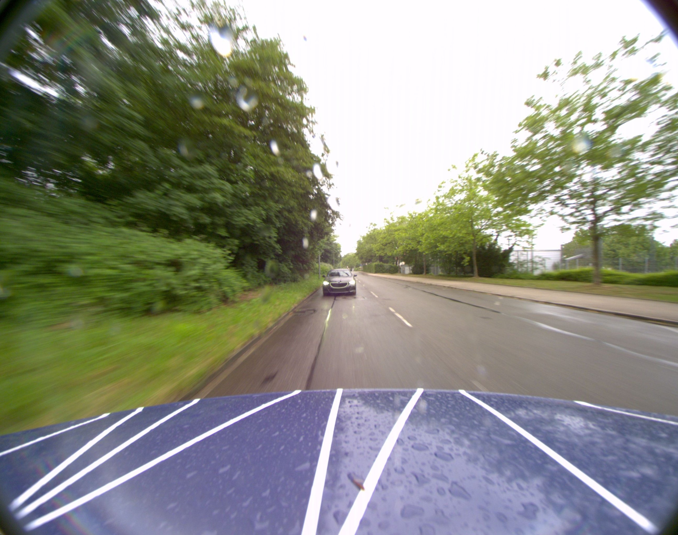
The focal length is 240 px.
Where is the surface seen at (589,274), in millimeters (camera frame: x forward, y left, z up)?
(15519, -16237, -305)

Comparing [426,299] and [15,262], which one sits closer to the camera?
[15,262]

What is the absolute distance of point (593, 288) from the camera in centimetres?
1244

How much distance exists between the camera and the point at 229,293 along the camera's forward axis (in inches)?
318

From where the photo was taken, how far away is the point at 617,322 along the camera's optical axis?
23.8 feet

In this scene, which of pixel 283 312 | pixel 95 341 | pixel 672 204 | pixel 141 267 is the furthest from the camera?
pixel 672 204

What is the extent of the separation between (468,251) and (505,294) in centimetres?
1429

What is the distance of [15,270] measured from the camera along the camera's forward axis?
4.34m

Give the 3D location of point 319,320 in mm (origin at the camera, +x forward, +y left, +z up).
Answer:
(7561, 665, -1606)

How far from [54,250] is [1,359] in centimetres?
273

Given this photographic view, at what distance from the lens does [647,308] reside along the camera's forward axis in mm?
8493

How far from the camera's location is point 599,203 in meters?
12.0

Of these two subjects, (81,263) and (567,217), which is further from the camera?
(567,217)

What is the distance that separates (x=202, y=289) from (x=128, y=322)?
1.68 meters

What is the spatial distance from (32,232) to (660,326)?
15.4 meters

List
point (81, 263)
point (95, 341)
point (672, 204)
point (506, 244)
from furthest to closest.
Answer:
point (506, 244) → point (672, 204) → point (81, 263) → point (95, 341)

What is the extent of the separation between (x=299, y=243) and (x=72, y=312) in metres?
11.7

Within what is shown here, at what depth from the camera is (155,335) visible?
452 centimetres

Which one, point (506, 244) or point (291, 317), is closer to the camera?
point (291, 317)

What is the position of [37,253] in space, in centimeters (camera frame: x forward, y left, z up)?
(445, 566, 31)

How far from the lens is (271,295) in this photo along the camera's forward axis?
426 inches

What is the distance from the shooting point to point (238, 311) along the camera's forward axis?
24.8 ft

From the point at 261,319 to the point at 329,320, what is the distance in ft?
6.88
